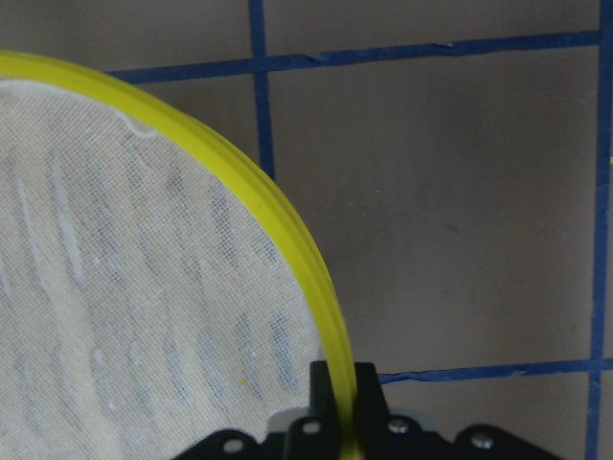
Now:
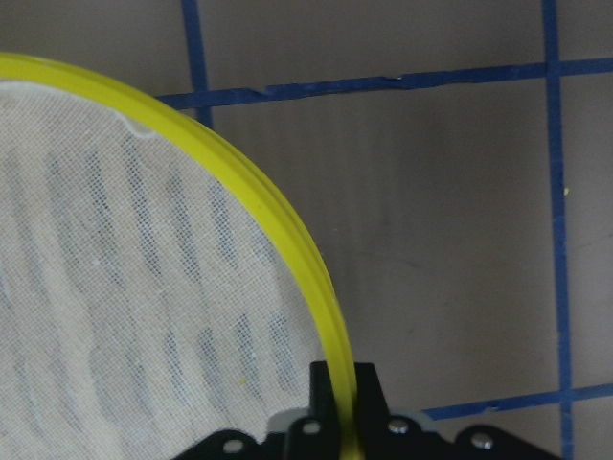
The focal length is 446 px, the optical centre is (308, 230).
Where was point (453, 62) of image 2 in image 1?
[505, 30]
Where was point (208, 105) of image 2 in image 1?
[266, 70]
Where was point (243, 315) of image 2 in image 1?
moved
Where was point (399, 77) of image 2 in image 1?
[450, 44]
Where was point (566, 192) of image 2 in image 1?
[611, 161]
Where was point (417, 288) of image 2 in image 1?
[454, 251]
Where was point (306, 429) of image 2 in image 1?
on the gripper
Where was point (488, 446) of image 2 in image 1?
on the gripper
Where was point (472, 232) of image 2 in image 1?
[513, 199]
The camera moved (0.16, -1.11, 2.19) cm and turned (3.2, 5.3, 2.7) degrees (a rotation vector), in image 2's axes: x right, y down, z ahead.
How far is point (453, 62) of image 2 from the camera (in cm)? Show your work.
In image 1: (505, 30)
Lens distortion: small
Without the rotation = (505, 30) rotated by (-3.2, -5.3, -2.7) degrees = (445, 58)
Parallax in x = 445 - 453 = -8 px, too small to triangulate
Depth by eye ≈ 29.4 cm
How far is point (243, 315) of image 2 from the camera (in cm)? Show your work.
In image 1: it moved, so can't triangulate
Depth by eye ≈ 16.1 cm
